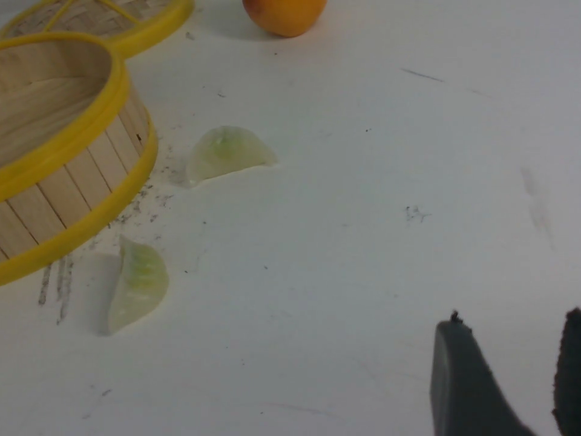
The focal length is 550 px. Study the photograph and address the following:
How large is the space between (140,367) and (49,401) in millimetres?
46

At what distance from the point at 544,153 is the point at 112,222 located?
0.28 meters

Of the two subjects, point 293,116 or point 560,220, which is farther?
point 293,116

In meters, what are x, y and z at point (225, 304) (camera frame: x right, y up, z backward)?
(-0.035, -0.047, -0.293)

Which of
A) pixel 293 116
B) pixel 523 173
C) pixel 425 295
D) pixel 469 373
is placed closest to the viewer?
pixel 469 373

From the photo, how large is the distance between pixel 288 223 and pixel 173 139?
0.15 metres

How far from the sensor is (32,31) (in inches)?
22.94

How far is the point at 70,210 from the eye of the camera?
34.1 cm

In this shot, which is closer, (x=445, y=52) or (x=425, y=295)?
(x=425, y=295)

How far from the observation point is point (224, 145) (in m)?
0.37

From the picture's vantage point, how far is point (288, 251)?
1.029 feet

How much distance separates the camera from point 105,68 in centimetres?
42.7

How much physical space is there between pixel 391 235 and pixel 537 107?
5.80 inches

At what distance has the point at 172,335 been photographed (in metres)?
0.29

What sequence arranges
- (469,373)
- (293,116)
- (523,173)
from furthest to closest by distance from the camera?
1. (293,116)
2. (523,173)
3. (469,373)

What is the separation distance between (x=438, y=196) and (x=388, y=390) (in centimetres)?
12.9

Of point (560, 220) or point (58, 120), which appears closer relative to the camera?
point (560, 220)

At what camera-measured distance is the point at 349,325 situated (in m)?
0.27

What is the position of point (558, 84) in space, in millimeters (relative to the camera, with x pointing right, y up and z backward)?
(185, 92, -379)

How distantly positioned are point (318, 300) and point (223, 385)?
6.4cm

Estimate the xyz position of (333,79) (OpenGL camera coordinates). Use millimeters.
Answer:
(35, 112, -446)

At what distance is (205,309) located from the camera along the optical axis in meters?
0.29

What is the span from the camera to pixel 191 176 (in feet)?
1.22
